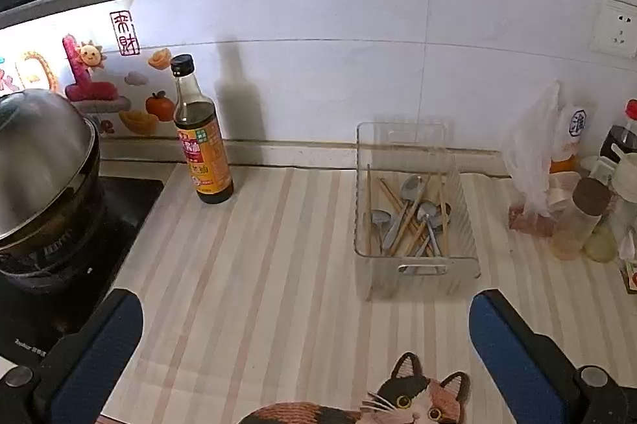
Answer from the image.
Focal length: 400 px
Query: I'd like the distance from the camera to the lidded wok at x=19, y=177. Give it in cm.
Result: About 41.0cm from the camera.
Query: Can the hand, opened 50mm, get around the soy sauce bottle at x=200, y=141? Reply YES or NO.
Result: NO.
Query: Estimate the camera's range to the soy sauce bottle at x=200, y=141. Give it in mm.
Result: It's 547mm away.
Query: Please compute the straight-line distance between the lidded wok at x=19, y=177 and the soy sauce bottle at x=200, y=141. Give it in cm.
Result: Roughly 25.9cm in a straight line.
